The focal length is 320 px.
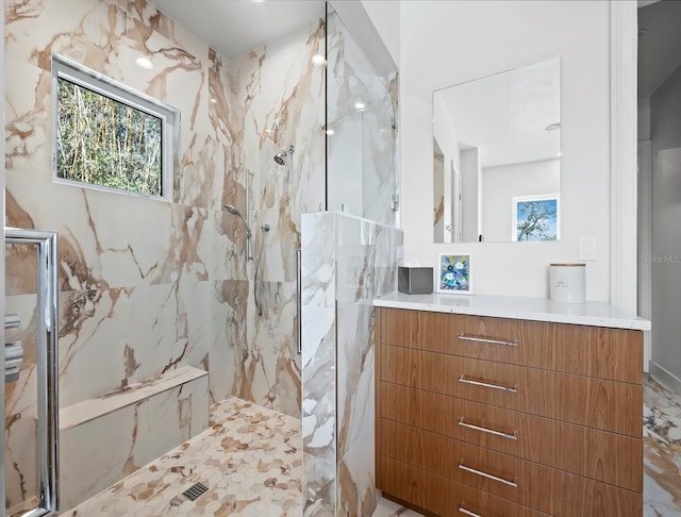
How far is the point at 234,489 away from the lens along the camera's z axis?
168 centimetres

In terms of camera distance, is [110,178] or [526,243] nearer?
[526,243]

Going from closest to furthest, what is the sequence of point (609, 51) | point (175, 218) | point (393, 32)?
point (609, 51), point (393, 32), point (175, 218)

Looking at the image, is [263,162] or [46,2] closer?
[46,2]

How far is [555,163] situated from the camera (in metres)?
1.64

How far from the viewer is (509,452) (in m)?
1.25

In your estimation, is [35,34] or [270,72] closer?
[35,34]

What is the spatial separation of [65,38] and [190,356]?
2087 millimetres

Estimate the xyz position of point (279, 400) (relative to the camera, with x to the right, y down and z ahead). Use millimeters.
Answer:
(-467, 1084, 2451)

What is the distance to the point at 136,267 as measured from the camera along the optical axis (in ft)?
6.89

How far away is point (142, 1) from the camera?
211 centimetres

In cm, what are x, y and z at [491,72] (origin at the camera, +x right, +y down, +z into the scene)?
(84, -104, 180)

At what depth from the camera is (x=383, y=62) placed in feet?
6.18

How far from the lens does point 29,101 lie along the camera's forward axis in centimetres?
158

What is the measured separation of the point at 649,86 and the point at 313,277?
6.07 ft

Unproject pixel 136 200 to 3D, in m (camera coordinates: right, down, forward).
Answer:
(-1.33, -0.38, 2.10)

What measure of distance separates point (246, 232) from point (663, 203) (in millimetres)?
2621

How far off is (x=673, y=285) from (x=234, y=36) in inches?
125

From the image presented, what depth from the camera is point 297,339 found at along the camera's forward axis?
2.35 meters

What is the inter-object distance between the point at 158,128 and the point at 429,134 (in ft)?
6.23

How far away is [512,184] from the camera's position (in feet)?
5.77

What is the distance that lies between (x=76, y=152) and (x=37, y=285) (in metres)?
1.75

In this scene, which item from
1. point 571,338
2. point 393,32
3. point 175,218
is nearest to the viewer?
point 571,338
